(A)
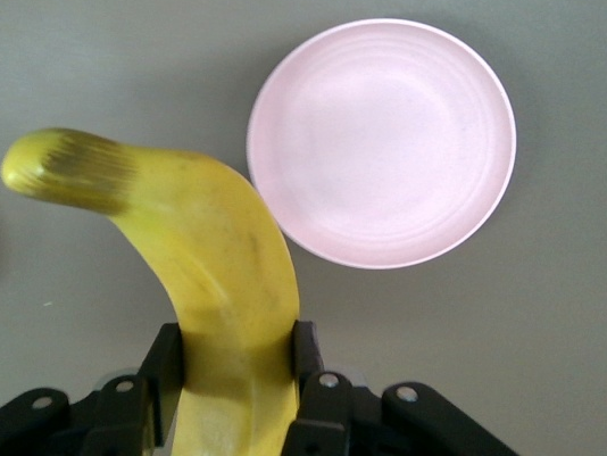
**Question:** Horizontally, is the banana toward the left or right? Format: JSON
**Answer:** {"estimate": "left"}

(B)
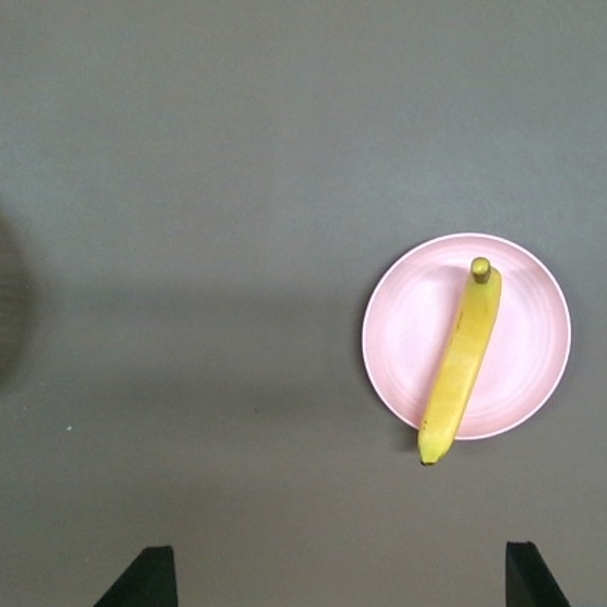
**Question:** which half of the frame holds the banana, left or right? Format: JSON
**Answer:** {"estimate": "right"}

